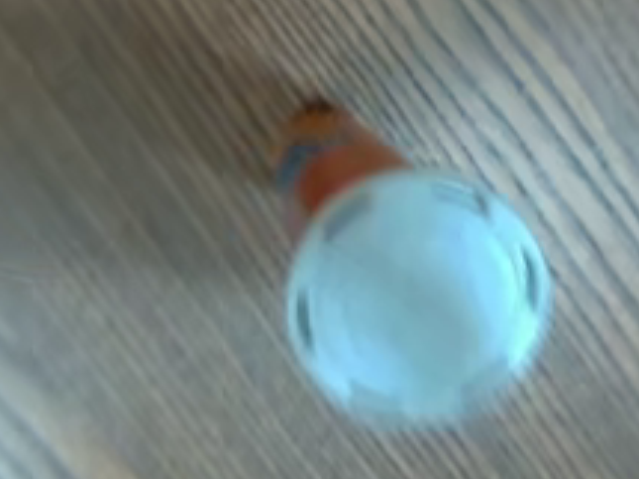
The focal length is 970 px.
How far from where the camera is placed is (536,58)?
0.26 m

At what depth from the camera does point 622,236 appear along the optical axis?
0.886 ft

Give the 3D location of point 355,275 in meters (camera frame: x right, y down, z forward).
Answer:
(0.004, 0.005, 0.130)

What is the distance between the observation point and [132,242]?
0.851 feet

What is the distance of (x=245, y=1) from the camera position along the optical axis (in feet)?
0.82

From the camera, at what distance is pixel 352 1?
251 mm

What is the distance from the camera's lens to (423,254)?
0.13 m

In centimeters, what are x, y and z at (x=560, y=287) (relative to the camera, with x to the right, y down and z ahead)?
(6.5, 1.3, 27.2)

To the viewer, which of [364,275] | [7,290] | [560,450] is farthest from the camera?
[560,450]

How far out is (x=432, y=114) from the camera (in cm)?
25.9

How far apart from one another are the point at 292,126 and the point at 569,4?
78mm

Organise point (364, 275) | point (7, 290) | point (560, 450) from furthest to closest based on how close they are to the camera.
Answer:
point (560, 450) → point (7, 290) → point (364, 275)

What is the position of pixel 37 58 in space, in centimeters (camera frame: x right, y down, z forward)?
(-7.5, -4.8, 24.7)

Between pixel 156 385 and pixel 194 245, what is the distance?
0.04 meters

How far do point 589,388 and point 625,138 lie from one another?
0.07m

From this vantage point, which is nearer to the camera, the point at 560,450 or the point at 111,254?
the point at 111,254

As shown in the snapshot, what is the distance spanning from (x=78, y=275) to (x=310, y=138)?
0.07 m

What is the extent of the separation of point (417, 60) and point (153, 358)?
0.354 ft

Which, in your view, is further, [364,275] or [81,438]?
[81,438]

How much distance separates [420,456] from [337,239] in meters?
0.16

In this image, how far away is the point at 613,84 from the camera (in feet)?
0.86

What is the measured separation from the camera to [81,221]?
25.7cm

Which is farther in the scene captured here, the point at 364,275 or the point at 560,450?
the point at 560,450
